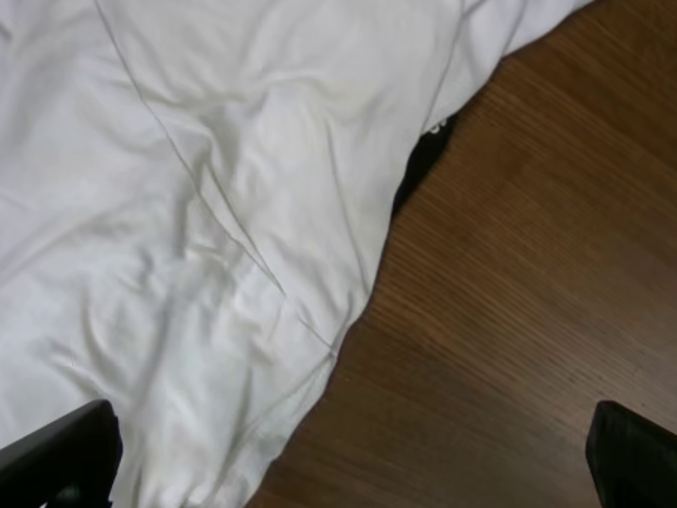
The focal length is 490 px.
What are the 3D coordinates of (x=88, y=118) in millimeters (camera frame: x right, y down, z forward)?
(-84, -46, 166)

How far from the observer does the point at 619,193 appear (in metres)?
0.23

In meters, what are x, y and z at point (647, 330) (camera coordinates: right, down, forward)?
(0.158, 0.039, 0.240)

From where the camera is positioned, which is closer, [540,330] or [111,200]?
[111,200]

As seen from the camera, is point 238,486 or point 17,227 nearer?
point 17,227

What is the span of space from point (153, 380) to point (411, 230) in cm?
12.3

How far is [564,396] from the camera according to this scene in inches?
9.38

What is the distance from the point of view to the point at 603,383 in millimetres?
240

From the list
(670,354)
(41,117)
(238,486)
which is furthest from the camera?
(670,354)

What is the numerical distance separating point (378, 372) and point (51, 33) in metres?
0.18

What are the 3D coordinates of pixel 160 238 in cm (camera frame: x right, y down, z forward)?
(-6.1, -0.5, 16.9)

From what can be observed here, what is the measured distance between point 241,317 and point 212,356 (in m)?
0.02

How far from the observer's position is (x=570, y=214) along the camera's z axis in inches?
8.88

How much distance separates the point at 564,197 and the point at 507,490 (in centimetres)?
14.9

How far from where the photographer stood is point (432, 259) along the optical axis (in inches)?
8.62

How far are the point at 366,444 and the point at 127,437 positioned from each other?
10.3 cm

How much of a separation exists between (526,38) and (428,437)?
0.19m

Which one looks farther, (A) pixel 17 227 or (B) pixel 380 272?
(B) pixel 380 272

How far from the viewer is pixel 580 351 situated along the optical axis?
0.775ft

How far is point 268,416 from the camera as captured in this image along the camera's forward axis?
0.21 meters

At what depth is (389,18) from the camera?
17.6cm

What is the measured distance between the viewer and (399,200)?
0.694ft

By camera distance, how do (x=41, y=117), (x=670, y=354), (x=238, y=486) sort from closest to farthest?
(x=41, y=117) < (x=238, y=486) < (x=670, y=354)
